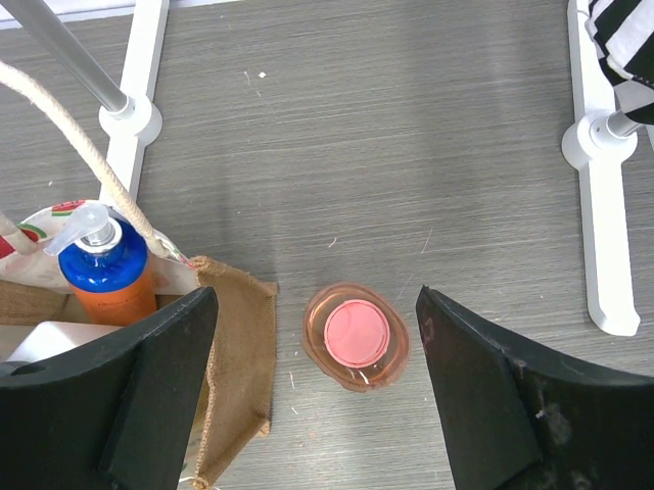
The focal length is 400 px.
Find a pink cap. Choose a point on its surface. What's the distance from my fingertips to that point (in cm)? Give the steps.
Where the fingertips would meet: at (315, 297), depth ≈ 14.9 cm
Pink cap: at (358, 331), depth ≈ 20.9 cm
Ahead = object depth - fingertip depth = 20.9 - 14.9 = 6.0 cm
Right of the fingertips ≈ 2.1 cm
Down from the fingertips ≈ 2.5 cm
Total distance = √(ahead² + right² + down²) = √(6.0² + 2.1² + 2.5²) = 6.8 cm
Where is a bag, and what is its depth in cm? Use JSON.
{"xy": [232, 412], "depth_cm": 26.8}
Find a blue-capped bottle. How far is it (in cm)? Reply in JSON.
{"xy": [100, 250], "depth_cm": 25.5}
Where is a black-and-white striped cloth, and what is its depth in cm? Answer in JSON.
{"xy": [620, 25], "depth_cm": 22.2}
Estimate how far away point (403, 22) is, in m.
0.449
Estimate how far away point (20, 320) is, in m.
0.330
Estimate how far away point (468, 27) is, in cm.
44.3
